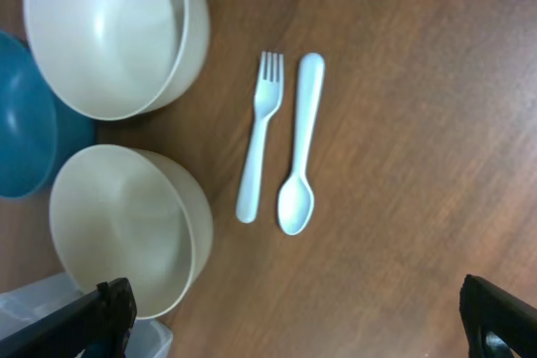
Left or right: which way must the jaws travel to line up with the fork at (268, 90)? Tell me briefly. I'd say left.
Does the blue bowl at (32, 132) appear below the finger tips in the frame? No.
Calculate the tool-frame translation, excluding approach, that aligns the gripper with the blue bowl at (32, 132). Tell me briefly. It's 0.316 metres left and 0.040 metres down.
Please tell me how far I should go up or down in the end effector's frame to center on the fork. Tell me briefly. It's 0.022 metres up.
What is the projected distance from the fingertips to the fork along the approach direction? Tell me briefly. 0.225 metres from the fingertips.
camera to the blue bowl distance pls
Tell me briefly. That's 0.389 metres.
